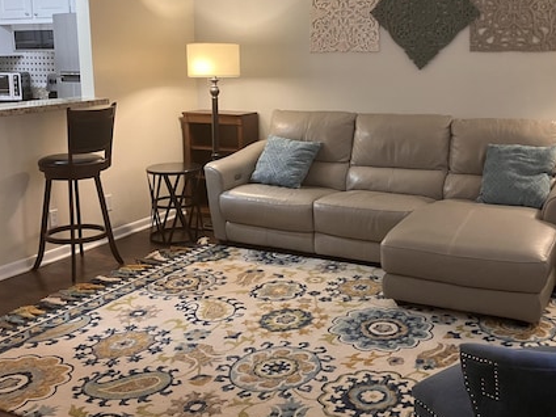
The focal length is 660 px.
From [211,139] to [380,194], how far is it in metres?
1.86

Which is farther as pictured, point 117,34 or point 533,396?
point 117,34

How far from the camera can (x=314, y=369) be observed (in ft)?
10.0

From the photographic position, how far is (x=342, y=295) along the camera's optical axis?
3940mm

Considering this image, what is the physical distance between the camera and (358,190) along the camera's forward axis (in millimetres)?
4763

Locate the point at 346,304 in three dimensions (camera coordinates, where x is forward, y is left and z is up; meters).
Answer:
(3.80, -0.40, -0.55)

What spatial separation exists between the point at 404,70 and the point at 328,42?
0.68 m

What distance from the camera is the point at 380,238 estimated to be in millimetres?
4272

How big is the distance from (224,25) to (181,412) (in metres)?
3.82

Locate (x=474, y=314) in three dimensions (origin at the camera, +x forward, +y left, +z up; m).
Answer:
(3.60, -1.07, -0.58)

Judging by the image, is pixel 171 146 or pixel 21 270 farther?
pixel 171 146

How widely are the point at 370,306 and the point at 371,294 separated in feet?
0.62

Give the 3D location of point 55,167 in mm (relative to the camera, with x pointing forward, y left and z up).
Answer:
(4208, 1395, 263)

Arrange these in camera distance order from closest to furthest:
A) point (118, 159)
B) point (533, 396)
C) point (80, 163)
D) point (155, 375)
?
point (533, 396) → point (155, 375) → point (80, 163) → point (118, 159)

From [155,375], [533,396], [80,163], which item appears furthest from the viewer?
[80,163]

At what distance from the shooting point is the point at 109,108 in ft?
14.2

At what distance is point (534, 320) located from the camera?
3.37 metres

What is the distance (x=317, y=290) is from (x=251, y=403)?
133cm

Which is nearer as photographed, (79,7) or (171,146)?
(79,7)

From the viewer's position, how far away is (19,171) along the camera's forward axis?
4.36 metres

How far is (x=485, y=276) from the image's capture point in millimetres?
3365

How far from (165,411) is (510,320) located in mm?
1870

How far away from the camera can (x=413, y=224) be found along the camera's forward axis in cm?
375
